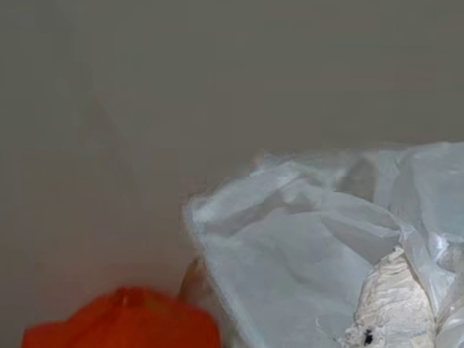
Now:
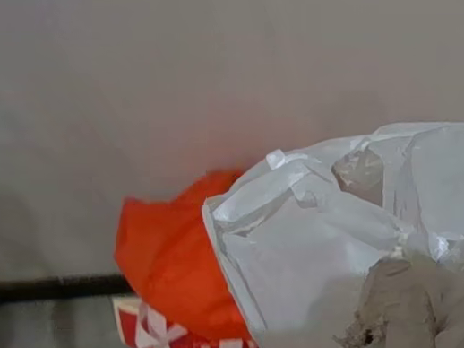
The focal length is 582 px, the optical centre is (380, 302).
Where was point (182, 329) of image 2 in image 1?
out of view
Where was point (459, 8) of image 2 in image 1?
[268, 135]
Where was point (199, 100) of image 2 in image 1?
[81, 237]
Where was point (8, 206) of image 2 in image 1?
out of view
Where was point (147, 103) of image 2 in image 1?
[38, 247]
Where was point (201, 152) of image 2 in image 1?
[89, 282]
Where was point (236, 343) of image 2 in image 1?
out of view
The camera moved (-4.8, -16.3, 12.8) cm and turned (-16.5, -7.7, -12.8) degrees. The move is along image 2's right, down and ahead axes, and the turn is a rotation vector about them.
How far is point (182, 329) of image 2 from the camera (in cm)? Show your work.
Match in image 1: out of view, so can't triangulate
Depth ≈ 62.0 cm
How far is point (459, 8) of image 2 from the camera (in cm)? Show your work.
Match in image 1: (268, 135)
Lens distortion: small
Corrected for the turn = (268, 135) rotated by (16.5, 7.7, 12.8) degrees = (402, -79)
Shift in y = -79 - 8 = -87 px
Pixels from centre = -79 - 302 = -381 px
Depth = (focal length · move down - pixels from centre · move ahead) / shift = (582 · (-16.3) - (-381) · 12.8) / (-87) = (-9486.6 - (-4876.8)) / (-87) = -4609.8 / (-87) = 53.0 cm
